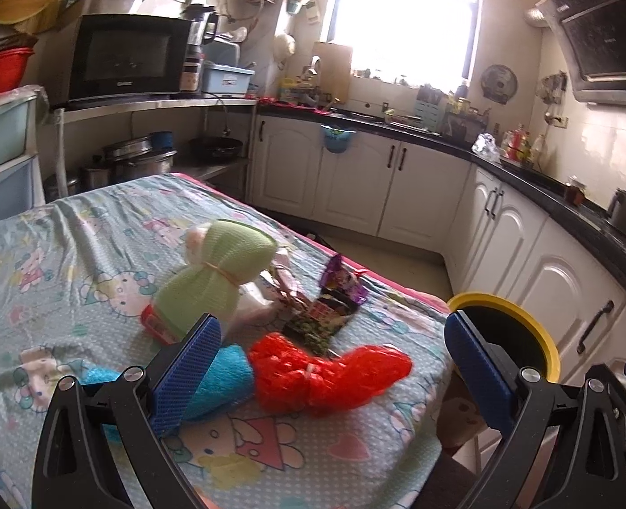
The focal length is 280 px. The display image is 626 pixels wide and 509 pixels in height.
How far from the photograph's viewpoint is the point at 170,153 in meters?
0.89

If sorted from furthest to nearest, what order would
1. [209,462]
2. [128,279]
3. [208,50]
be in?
[208,50]
[128,279]
[209,462]

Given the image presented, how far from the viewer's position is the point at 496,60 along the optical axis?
1269mm

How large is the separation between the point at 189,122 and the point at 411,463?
5.822 ft

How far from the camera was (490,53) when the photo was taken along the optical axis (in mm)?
1266

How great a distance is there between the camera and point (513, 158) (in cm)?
124.0

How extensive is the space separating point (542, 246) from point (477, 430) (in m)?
0.51

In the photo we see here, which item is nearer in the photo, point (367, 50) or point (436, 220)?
point (436, 220)

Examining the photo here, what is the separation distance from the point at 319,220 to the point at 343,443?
151.7 centimetres

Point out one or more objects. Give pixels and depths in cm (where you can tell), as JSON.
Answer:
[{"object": "table", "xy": [285, 473], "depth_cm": 16.2}, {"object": "red mesh bag", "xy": [329, 379]}]

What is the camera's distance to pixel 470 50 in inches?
53.59

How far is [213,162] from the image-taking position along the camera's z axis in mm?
1338

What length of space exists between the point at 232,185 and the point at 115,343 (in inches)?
59.05

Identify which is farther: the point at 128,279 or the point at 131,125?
the point at 131,125

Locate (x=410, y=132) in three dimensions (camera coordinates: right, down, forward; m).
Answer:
(0.530, -0.664, 1.333)

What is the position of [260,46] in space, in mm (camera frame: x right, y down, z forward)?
(-378, -1391, 1445)

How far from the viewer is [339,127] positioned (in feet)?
4.43

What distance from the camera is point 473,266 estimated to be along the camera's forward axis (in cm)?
104.3
